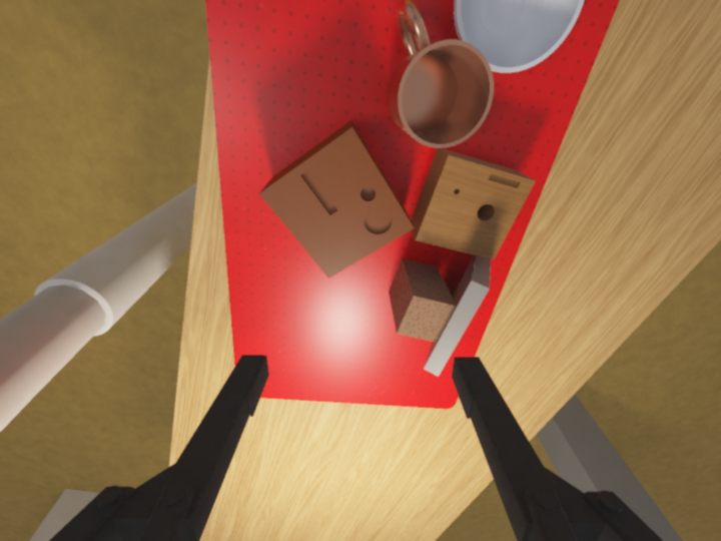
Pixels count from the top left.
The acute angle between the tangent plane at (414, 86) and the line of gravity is 90 degrees.
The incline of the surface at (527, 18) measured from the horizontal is 27 degrees.
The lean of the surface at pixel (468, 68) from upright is 0 degrees.
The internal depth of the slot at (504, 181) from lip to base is 0.3cm.
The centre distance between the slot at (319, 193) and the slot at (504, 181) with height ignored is 18.1cm.
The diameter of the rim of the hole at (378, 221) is 2.7cm.
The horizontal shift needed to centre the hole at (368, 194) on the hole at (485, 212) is 12.6cm.
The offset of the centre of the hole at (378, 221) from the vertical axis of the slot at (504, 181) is 13.0cm.
